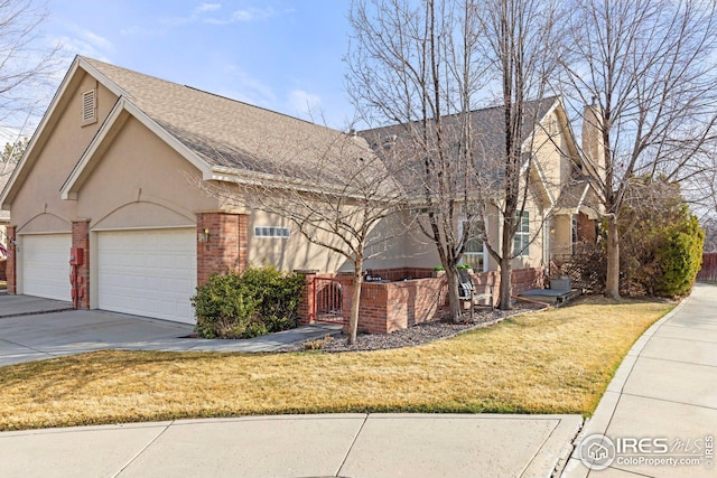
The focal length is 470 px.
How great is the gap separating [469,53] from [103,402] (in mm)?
9140

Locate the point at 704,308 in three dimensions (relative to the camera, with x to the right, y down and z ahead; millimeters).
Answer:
(9225, 1854, 12445)

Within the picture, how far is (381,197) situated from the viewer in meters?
8.51

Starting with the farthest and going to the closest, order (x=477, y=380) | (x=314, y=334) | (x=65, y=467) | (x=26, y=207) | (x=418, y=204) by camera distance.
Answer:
(x=26, y=207) → (x=418, y=204) → (x=314, y=334) → (x=477, y=380) → (x=65, y=467)

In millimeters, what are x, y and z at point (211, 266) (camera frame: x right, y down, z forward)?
(-3140, 597, 9938)

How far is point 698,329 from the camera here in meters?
9.44

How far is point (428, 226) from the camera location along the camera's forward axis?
545 inches

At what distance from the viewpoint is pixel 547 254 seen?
1725cm

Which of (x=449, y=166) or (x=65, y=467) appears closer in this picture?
(x=65, y=467)

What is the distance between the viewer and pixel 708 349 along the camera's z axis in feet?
25.2

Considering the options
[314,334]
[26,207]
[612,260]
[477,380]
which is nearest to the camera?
[477,380]

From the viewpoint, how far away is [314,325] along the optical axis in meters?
10.3

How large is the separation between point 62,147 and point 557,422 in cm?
1642

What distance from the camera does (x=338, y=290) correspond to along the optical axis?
11188 mm

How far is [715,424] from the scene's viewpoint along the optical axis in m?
4.66

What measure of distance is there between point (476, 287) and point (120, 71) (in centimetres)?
1201

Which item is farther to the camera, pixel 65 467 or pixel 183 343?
pixel 183 343

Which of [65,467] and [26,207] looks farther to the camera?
[26,207]

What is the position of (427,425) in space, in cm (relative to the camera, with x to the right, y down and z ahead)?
(69, 187, 467)

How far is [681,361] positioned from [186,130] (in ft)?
34.9

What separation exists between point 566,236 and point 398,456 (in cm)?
1673

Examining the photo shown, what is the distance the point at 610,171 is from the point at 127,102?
42.2ft

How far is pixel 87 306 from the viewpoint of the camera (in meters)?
13.2
